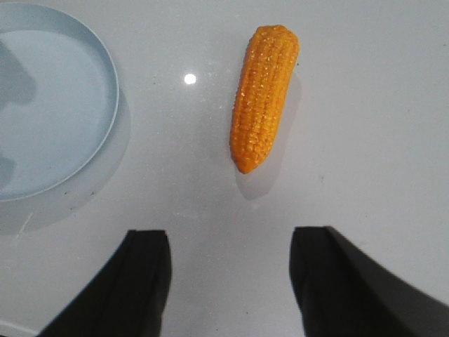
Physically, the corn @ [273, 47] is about one hundred thirty-two millimetres in length.
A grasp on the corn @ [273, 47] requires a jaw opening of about forty-two millimetres.
